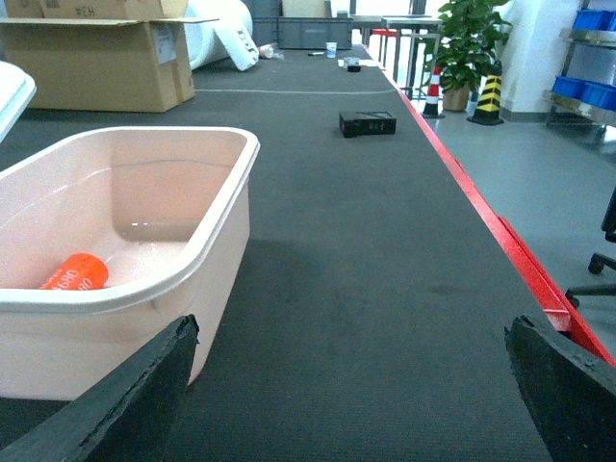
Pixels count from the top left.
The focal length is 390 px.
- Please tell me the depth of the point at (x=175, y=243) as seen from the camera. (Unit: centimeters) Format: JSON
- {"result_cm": 52.4}
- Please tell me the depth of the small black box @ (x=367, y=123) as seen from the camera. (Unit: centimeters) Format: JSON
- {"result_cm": 97.4}
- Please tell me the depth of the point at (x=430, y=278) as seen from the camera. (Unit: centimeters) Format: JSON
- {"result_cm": 47.7}
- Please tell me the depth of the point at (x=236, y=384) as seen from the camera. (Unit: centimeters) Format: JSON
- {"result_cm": 34.3}
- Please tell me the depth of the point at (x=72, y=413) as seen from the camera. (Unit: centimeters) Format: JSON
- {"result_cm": 6.8}
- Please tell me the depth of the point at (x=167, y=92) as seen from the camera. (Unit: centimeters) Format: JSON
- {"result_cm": 119.3}
